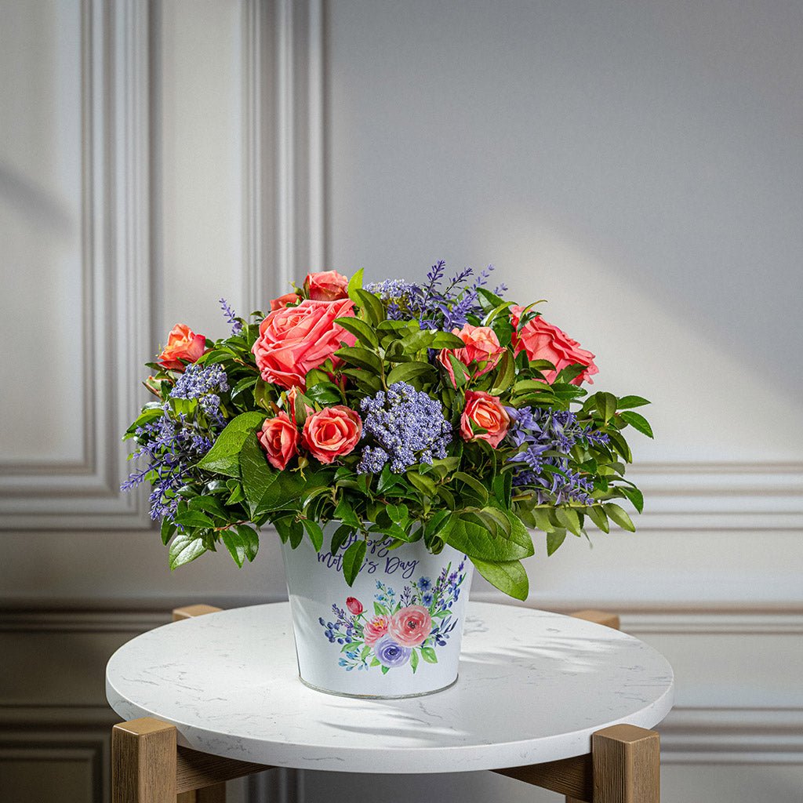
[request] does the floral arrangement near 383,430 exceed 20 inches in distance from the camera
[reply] Yes.
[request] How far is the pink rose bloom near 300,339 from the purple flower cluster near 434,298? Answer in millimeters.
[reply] Somewhere around 131 millimeters.
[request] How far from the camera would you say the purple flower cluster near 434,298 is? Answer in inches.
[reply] Approximately 38.4 inches.
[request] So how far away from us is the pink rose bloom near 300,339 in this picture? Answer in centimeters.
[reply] Close to 90.5 centimeters.
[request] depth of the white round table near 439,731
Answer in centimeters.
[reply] I'd say 92.2 centimeters.
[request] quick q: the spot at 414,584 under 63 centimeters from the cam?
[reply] No.
